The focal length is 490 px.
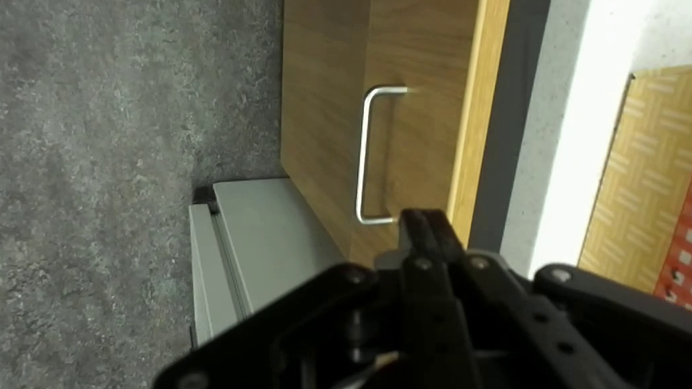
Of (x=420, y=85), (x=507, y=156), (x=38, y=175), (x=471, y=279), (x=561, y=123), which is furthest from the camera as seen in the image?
(x=38, y=175)

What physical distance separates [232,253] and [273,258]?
7.5cm

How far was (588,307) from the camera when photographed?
0.372 feet

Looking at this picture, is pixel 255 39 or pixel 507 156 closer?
pixel 507 156

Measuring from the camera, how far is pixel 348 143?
64.3cm

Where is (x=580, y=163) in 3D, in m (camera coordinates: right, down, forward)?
(0.131, -0.017, 0.279)

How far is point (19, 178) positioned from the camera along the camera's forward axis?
0.99m

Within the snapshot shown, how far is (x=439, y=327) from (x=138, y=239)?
45.10 inches

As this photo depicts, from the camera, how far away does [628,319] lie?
0.11 m

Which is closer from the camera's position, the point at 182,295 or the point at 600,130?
the point at 600,130

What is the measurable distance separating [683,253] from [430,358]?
20.3 cm

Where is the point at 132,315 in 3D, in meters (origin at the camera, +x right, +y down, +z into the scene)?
(-0.522, 0.295, 1.191)

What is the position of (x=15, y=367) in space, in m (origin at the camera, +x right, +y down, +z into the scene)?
(-0.776, 0.408, 1.142)

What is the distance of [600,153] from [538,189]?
38mm

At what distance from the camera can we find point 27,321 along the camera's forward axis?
1.11m

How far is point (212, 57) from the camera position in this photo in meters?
1.03

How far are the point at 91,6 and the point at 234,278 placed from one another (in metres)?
0.61

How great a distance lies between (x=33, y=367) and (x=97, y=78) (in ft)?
2.35

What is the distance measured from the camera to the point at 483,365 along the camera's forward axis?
0.10 metres

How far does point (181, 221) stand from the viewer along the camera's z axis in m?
1.14

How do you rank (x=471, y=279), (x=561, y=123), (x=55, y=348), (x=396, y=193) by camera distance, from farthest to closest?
1. (x=55, y=348)
2. (x=396, y=193)
3. (x=561, y=123)
4. (x=471, y=279)

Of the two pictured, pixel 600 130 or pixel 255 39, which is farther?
pixel 255 39

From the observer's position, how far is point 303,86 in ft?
2.77
